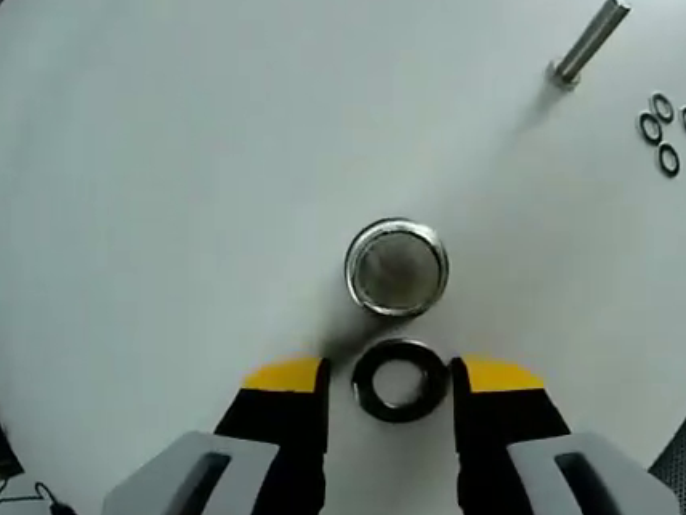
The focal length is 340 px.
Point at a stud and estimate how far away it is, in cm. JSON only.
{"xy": [398, 267], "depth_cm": 13.1}
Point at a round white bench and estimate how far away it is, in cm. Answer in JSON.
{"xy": [252, 76], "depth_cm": 14.9}
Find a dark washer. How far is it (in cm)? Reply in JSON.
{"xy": [398, 382], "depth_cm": 12.5}
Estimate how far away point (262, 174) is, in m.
0.14
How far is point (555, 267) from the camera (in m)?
0.13
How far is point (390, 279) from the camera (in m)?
0.13
